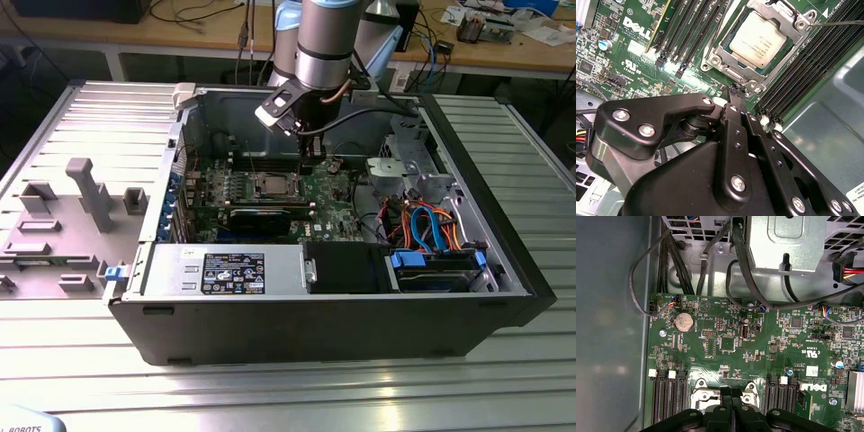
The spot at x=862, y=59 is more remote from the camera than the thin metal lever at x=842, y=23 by forty-five millimetres.
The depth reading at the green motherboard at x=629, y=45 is one hundred seventy-one millimetres.
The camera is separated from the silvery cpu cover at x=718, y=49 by one hundred sixty-nine millimetres.
